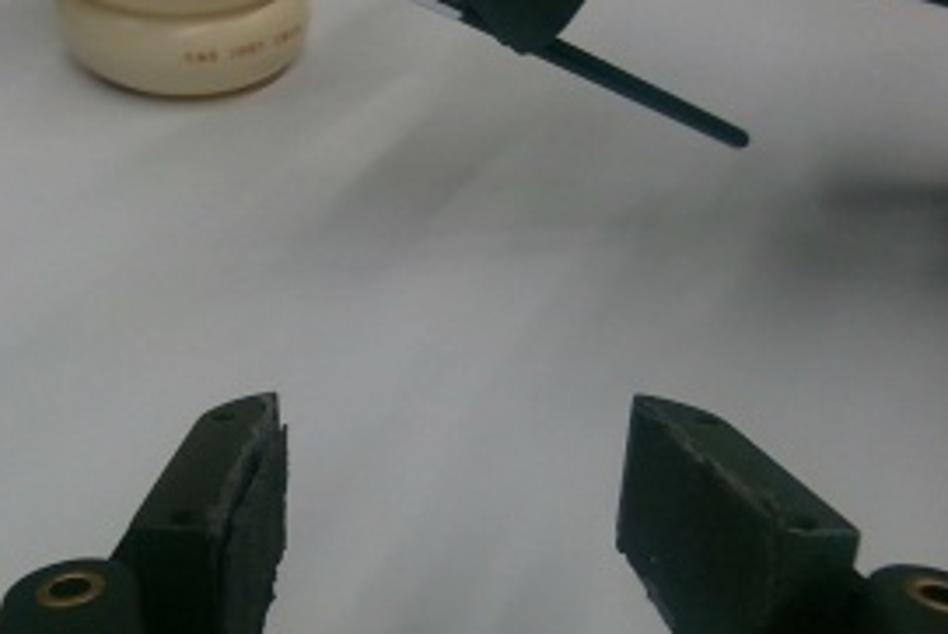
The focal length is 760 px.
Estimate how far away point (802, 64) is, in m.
0.358
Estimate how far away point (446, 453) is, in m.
0.210
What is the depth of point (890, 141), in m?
0.324
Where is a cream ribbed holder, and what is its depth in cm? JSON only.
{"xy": [173, 40], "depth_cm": 28.1}
